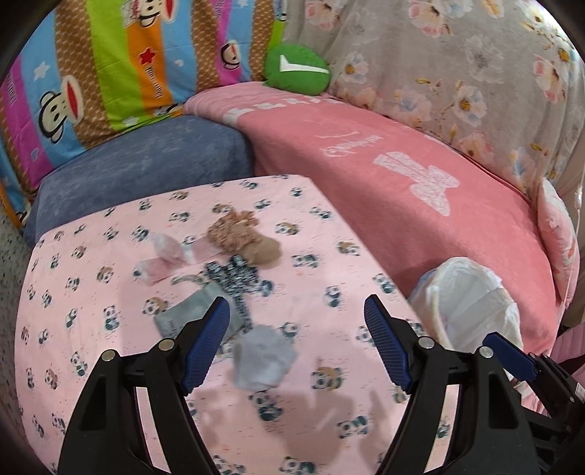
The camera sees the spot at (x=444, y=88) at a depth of 62.4 cm.
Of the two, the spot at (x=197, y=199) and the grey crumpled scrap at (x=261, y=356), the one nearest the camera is the grey crumpled scrap at (x=261, y=356).
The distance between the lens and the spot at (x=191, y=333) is 8.3 cm.
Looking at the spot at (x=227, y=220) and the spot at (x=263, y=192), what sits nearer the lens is the spot at (x=227, y=220).
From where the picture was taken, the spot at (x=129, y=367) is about 6.0 cm away.
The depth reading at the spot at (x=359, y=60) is 77.9 cm.
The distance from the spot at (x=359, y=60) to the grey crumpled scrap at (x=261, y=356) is 116.7 cm.
